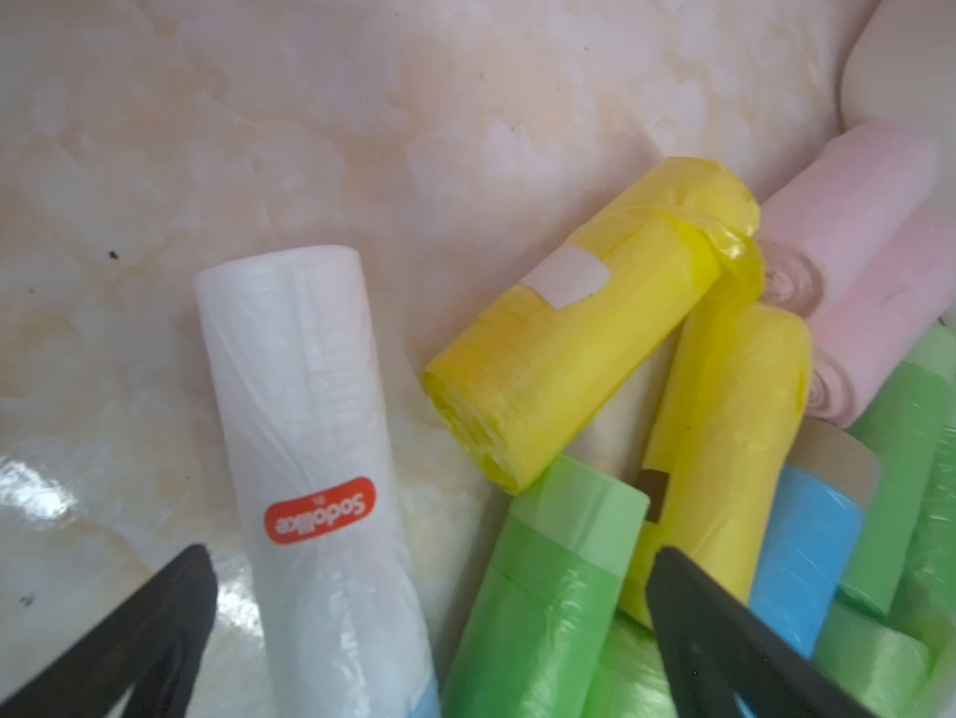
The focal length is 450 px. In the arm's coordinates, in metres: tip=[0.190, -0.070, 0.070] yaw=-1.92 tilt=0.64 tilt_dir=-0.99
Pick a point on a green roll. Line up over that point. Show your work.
Green roll: at (552, 584)
Where the gripper would land: (391, 523)
Error right in the picture ≈ 0.052 m
Error up in the picture ≈ -0.027 m
Picture right, in the arm's axes = (cos(yaw), sin(yaw)) = (cos(-1.92), sin(-1.92)) = (-0.342, -0.940)
Picture up, in the arm's axes = (-sin(yaw), cos(yaw)) = (0.940, -0.342)
Move = error right × picture right + error up × picture up = 0.052 × (-0.342, -0.940) + (-0.027) × (0.940, -0.342) = (-0.043, -0.040) m
Target = tip + move = (0.190, -0.070) + (-0.043, -0.040) = (0.147, -0.110) m
Length of the move = √((-0.043)² + (-0.040)²) = 0.059 m
Lined up already (within 0.02 m)? 0.059 ≥ 0.02, so no
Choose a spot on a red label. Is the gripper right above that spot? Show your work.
Red label: at (321, 511)
Where the gripper would land: (391, 523)
Error right in the picture ≈ -0.019 m
Error up in the picture ≈ 0.006 m
Picture right, in the arm's axes = (cos(yaw), sin(yaw)) = (cos(-1.92), sin(-1.92)) = (-0.342, -0.940)
Picture up, in the arm's axes = (-sin(yaw), cos(yaw)) = (0.940, -0.342)
Move = error right × picture right + error up × picture up = -0.019 × (-0.342, -0.940) + 0.006 × (0.940, -0.342) = (0.012, 0.016) m
Target = tip + move = (0.190, -0.070) + (0.012, 0.016) = (0.202, -0.054) m
Length of the move = √(0.012² + 0.016²) = 0.02000 m
Lined up (within 0.02 m)? 0.02000 ≥ 0.02, so no
